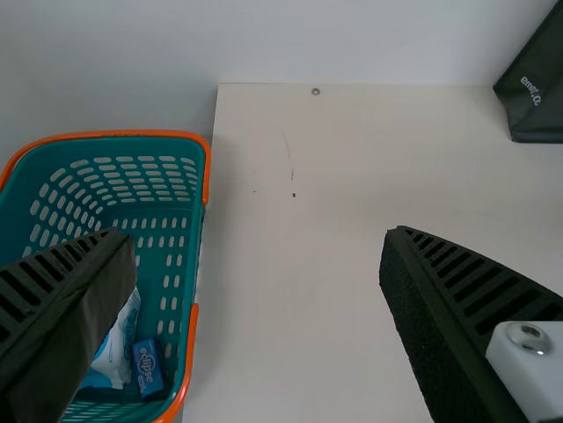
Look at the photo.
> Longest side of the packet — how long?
77 millimetres.
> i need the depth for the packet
504 millimetres.
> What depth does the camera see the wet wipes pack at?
493 millimetres.
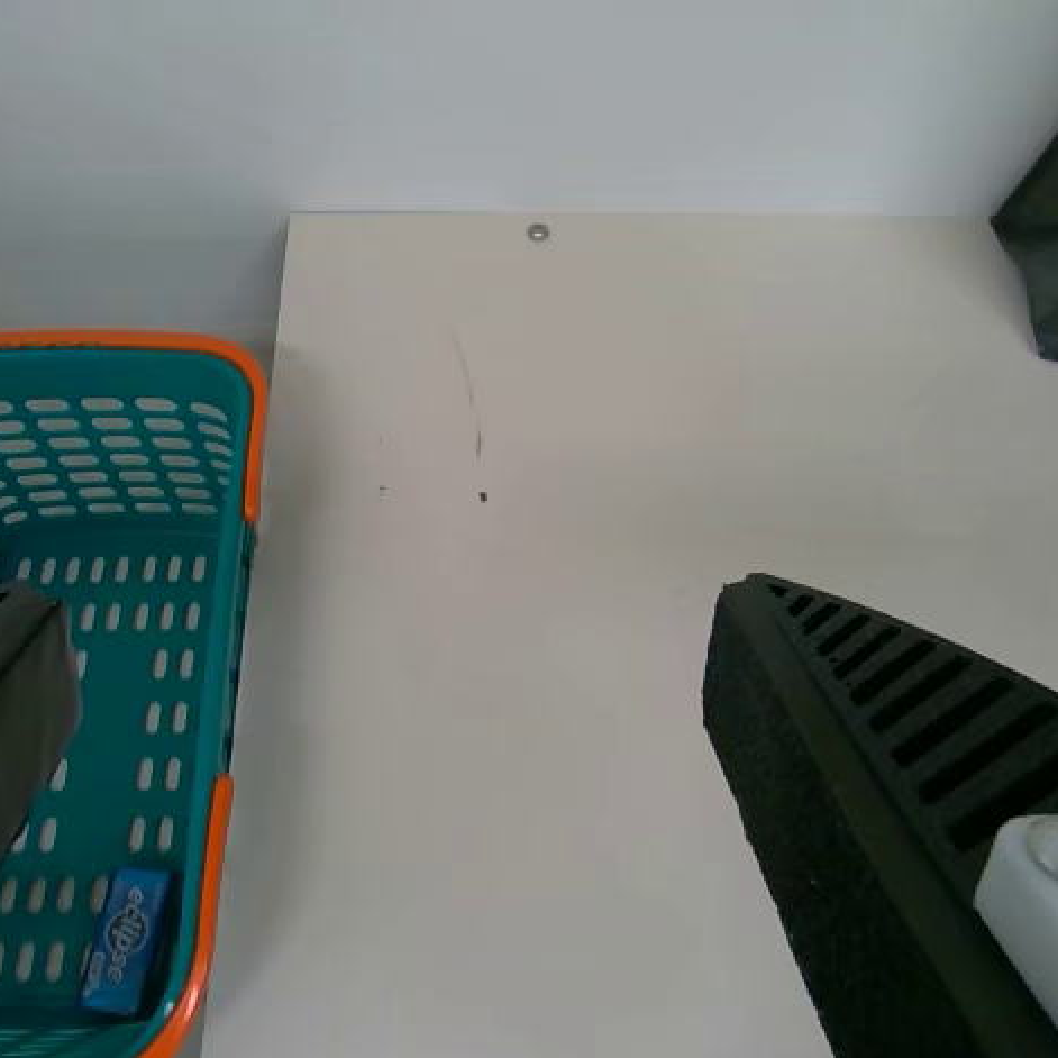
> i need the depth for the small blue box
500 millimetres.
